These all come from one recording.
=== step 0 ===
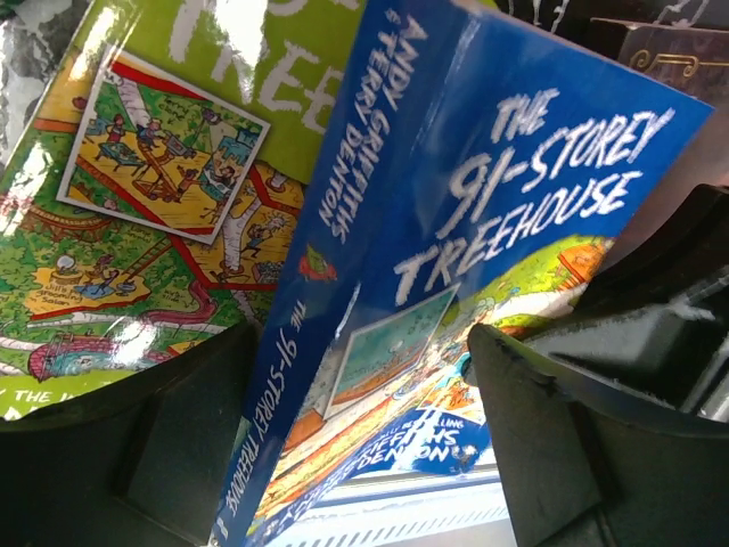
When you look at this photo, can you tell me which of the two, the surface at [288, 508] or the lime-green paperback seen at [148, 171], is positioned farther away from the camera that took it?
The surface at [288, 508].
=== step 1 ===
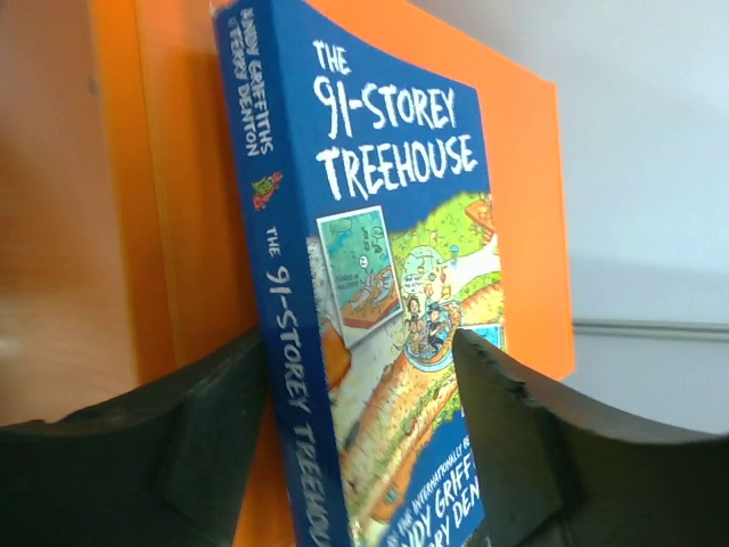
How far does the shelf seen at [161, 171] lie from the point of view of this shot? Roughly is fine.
About 0.13 m.
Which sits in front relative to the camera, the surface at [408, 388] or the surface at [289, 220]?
The surface at [289, 220].
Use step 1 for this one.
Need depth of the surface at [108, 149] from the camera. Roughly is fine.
About 0.12 m.
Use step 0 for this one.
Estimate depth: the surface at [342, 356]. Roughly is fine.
About 0.11 m.
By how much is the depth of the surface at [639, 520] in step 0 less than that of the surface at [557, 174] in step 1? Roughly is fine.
0.31 m.
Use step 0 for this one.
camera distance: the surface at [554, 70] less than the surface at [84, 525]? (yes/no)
No.
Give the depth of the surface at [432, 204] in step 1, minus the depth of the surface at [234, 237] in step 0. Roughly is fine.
0.05 m.
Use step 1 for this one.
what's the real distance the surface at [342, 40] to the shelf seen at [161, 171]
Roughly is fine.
About 0.07 m.
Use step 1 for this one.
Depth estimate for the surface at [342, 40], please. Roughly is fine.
About 0.13 m.
